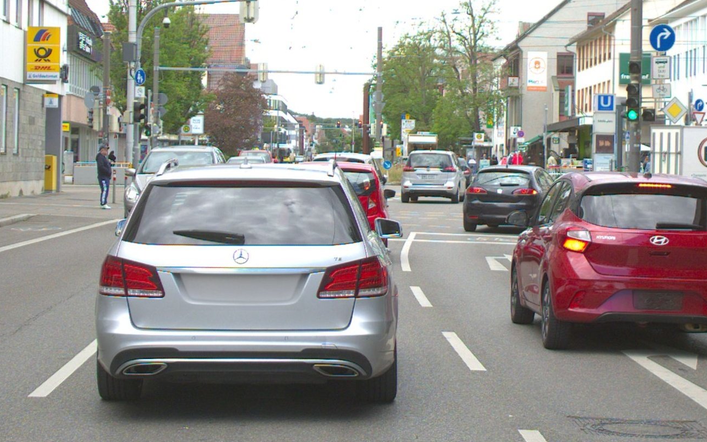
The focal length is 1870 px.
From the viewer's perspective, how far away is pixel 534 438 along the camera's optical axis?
10378 millimetres

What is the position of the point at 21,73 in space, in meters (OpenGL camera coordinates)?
(-9.44, 4.15, -52.85)

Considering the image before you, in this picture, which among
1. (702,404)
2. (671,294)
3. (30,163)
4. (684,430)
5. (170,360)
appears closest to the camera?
(170,360)

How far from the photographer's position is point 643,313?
14.6 metres

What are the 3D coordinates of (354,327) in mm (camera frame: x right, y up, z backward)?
(2, -584, -10313)

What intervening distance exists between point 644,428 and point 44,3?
48794 millimetres

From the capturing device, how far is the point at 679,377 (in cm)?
1389

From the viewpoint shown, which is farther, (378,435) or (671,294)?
(671,294)

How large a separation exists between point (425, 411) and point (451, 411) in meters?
0.16

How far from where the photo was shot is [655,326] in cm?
1462

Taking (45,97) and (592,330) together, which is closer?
(592,330)

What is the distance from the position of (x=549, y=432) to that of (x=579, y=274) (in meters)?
4.17

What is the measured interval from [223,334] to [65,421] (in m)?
1.18

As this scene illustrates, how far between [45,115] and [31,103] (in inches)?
72.7

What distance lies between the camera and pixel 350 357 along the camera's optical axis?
33.4ft

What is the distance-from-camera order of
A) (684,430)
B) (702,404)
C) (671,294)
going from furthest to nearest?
1. (671,294)
2. (702,404)
3. (684,430)

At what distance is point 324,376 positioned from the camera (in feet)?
33.5

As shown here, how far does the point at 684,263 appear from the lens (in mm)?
14641

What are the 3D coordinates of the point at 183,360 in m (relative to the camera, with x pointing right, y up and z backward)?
(-0.92, -0.75, -10.14)

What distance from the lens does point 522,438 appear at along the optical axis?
1049cm

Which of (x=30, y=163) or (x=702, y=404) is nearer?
(x=702, y=404)

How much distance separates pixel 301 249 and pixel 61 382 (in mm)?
3052

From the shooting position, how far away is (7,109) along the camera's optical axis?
51.5 metres
